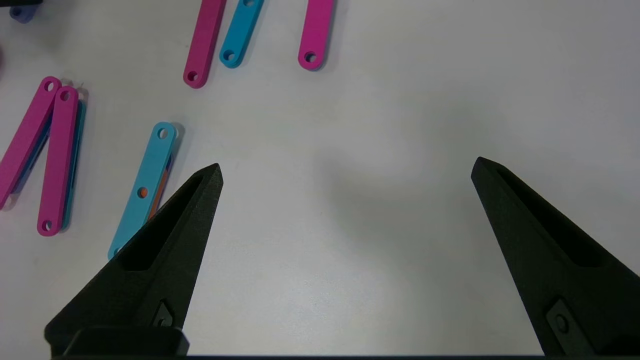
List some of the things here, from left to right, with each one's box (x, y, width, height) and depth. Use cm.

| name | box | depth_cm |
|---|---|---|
| magenta plastic strip | [0, 76, 61, 132] | 28.0 |
| blue plastic strip | [12, 116, 40, 78] | 28.6 |
| magenta plastic strip | [38, 86, 40, 150] | 27.2 |
| blue plastic strip | [62, 100, 24, 130] | 28.9 |
| blue plastic strip | [108, 122, 69, 138] | 26.0 |
| magenta plastic strip | [183, 0, 43, 88] | 27.5 |
| blue plastic strip | [220, 0, 44, 68] | 26.7 |
| magenta plastic strip | [298, 0, 37, 71] | 25.3 |

